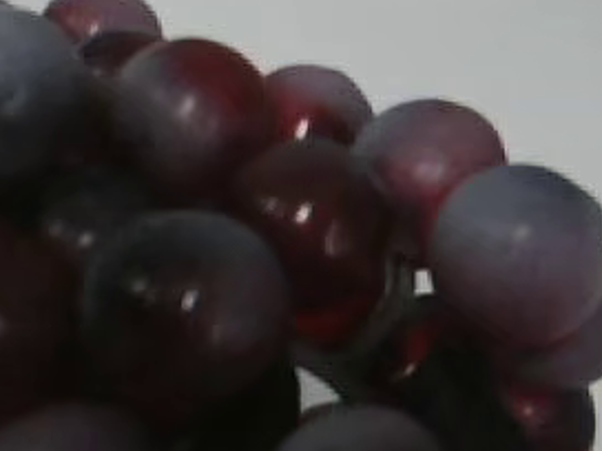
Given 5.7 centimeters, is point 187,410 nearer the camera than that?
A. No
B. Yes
A
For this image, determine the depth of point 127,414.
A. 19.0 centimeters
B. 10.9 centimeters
B
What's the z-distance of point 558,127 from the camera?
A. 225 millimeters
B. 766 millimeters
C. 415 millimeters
C
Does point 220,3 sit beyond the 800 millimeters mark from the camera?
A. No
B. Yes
A
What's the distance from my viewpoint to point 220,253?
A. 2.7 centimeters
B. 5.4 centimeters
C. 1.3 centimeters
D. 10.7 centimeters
D
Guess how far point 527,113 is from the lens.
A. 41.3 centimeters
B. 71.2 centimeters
A
